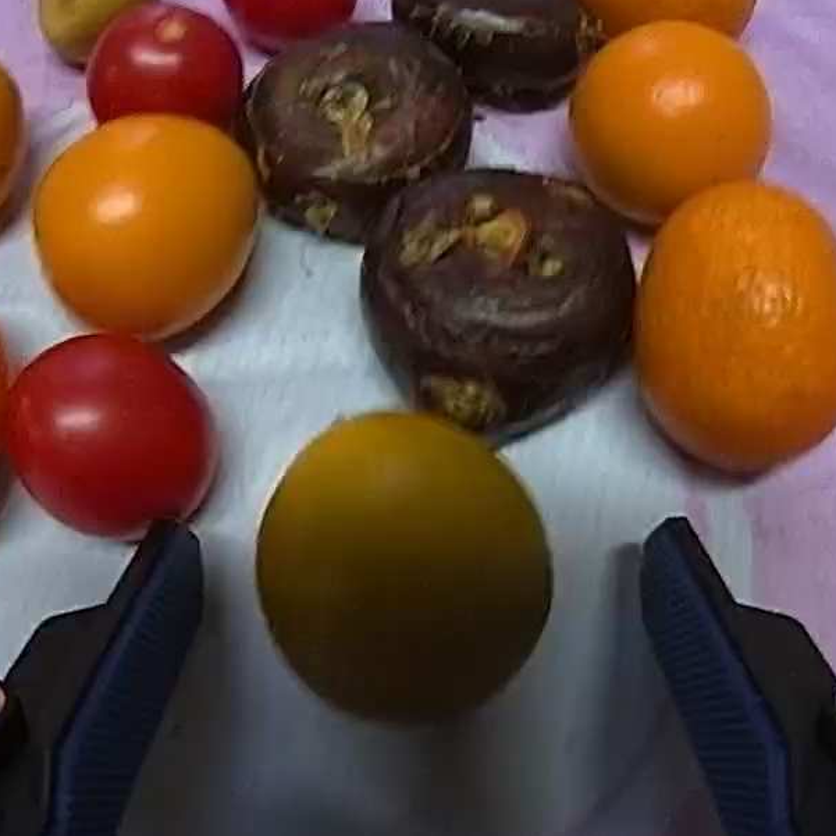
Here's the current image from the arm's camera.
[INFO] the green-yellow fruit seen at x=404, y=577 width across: 0.036 m.
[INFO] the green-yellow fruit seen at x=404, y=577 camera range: 0.094 m.
